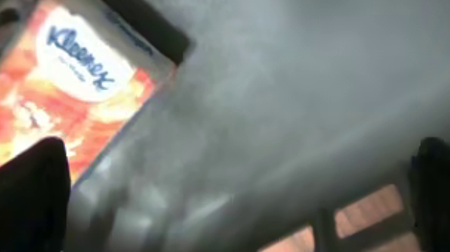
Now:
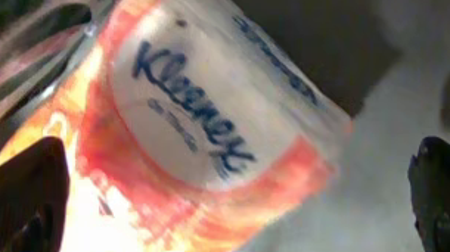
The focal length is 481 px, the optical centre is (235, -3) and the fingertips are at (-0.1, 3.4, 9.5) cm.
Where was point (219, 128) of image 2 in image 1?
[96, 68]
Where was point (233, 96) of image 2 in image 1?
[102, 50]
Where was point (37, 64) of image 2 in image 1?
out of view
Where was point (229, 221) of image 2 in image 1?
[105, 118]
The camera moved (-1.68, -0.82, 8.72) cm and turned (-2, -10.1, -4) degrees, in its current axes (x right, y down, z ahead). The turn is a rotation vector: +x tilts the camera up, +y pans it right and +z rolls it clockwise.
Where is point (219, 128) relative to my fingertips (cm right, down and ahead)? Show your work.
In image 1: (96, 68)
Lens distortion: small
Without the rotation = (96, 68) rotated by (2, 10.1, 4) degrees = (181, 42)
Shift in y = 42 − 128 = -86 px
Pixels from centre = 42 − (-3) = 45 px
Depth = (focal length × move down − pixels from centre × move ahead) / shift = (481 × (-0.82) − 45 × 8.72) / (-86) = (-394.42 − 392.4) / (-86) = -786.82 / (-86) = 9.1 cm
Right of the camera = (x − centre x) × depth / focal length = (219 − 235) × 9.1 / 481 = -0.3 cm
Down from the camera = (y − centre y) × depth / focal length = (128 − (-3)) × 9.1 / 481 = 2.5 cm
From the fingertips = (right, down, depth) − fingertips = (-0.3, 2.5, 9.1) − (-0.1, 3.4, 9.5) = (-0.2, -0.9, -0.4) cm
Is that point where the fingertips would close? yes
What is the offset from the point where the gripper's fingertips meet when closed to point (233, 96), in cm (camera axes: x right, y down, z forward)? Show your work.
In image 1: (102, 50)
Lens distortion: small
Without the rotation = (102, 50) rotated by (2, 10.1, 4) degrees = (187, 25)
Shift in y = 25 − 96 = -71 px
Pixels from centre = 25 − (-3) = 28 px
Depth = (focal length × move down − pixels from centre × move ahead) / shift = (481 × (-0.82) − 28 × 8.72) / (-71) = (-394.42 − 244.16) / (-71) = -638.58 / (-71) = 9.0 cm
Right of the camera = (x − centre x) × depth / focal length = (233 − 235) × 9.0 / 481 = 0.0 cm
Down from the camera = (y − centre y) × depth / focal length = (96 − (-3)) × 9.0 / 481 = 1.9 cm
From the fingertips = (right, down, depth) − fingertips = (0.0, 1.9, 9.0) − (-0.1, 3.4, 9.5) = (0.1, -1.5, -0.5) cm
Is that point where the fingertips would close? maybe
